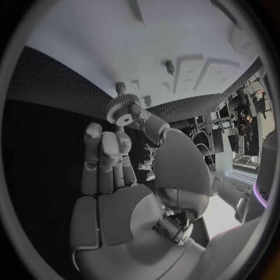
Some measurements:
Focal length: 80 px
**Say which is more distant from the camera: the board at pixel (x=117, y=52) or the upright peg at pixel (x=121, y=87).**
The upright peg

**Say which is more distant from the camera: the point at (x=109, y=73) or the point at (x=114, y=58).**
The point at (x=109, y=73)

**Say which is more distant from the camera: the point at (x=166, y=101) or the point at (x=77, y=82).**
The point at (x=166, y=101)

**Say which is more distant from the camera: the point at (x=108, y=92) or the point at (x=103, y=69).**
The point at (x=108, y=92)

